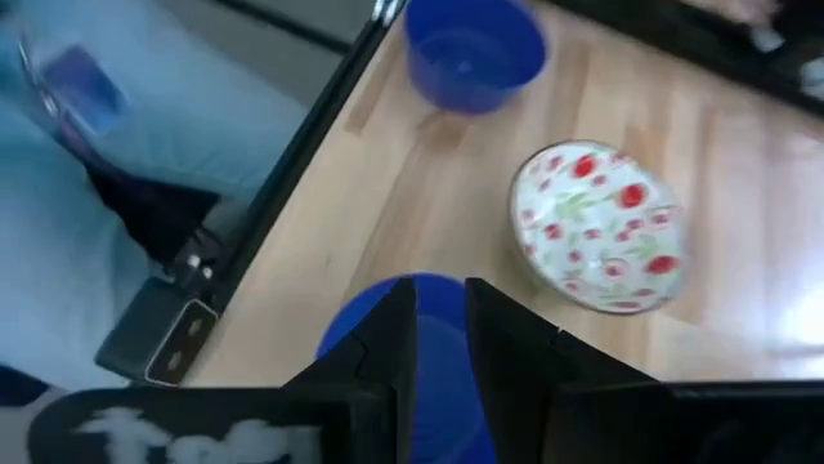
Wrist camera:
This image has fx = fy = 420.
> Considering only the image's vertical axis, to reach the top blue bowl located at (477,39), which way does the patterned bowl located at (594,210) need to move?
up
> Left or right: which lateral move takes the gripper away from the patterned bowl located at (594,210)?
left
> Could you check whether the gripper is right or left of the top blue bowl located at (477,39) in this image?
left
